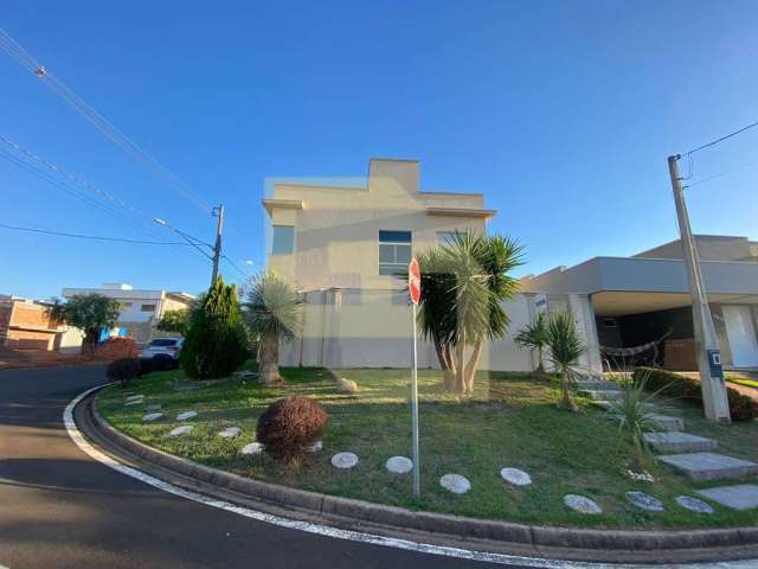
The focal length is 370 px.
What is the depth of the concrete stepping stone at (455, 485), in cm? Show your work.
Opposite edges: (439, 478), (471, 488)
Real span ~ 39.2 cm
Span in the image = sqrt((471 - 439)**2 + (488 - 478)**2) = 34 px
Depth = focal length * real span / span in the image = 370 * 39.2 / 34 = 426.6 cm
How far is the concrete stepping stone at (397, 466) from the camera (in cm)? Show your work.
Opposite edges: (385, 465), (412, 465)
Real span ~ 36.2 cm
Span in the image = 412 - 385 = 27 px
Depth = focal length * real span / span in the image = 370 * 36.2 / 27 = 496.1 cm
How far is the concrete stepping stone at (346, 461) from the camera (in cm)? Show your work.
Opposite edges: (330, 460), (358, 460)
Real span ~ 37.7 cm
Span in the image = 358 - 330 = 28 px
Depth = focal length * real span / span in the image = 370 * 37.7 / 28 = 498.2 cm
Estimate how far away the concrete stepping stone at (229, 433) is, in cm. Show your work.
Opposite edges: (218, 432), (240, 432)
Real span ~ 34.6 cm
Span in the image = 240 - 218 = 22 px
Depth = focal length * real span / span in the image = 370 * 34.6 / 22 = 581.9 cm
